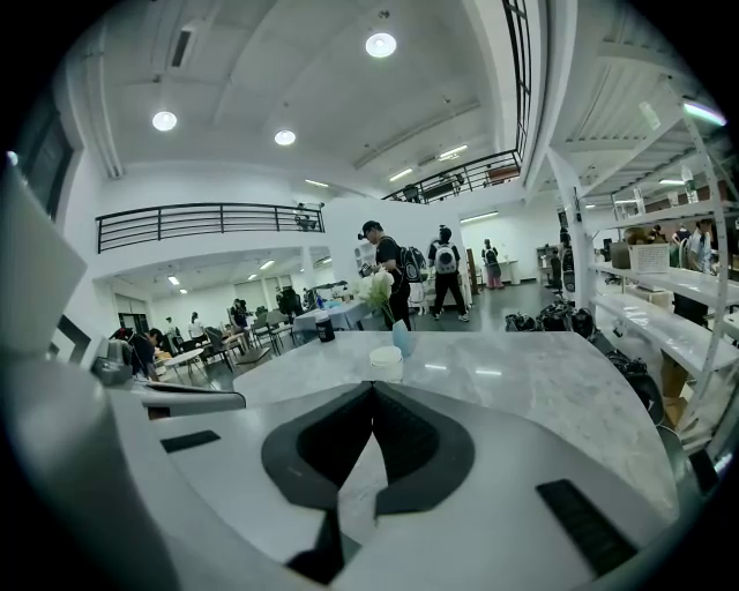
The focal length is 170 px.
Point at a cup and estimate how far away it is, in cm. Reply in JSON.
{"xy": [385, 363], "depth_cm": 36.6}
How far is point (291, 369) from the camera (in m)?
0.612
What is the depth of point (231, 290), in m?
4.157
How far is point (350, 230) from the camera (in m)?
4.512
